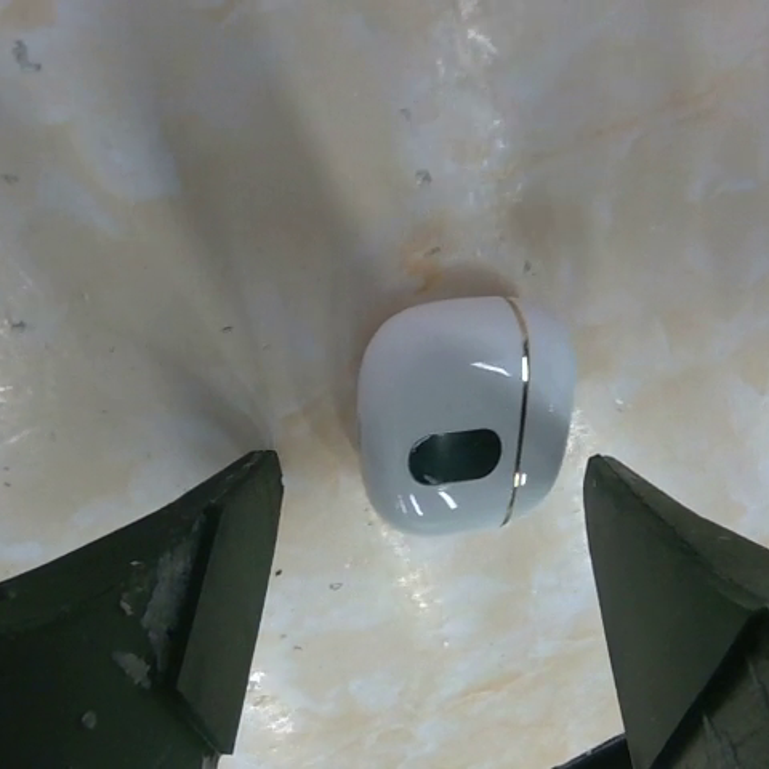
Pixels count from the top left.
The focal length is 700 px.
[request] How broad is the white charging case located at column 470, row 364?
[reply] ~4.3 cm.
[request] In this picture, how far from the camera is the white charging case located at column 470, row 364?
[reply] ~13.0 cm.
